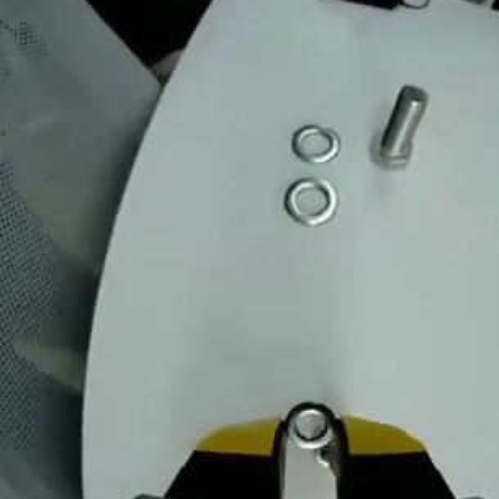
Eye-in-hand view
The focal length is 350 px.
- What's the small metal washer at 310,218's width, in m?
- Approximately 0.036 m
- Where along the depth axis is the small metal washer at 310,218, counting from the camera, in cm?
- Approximately 22.8 cm
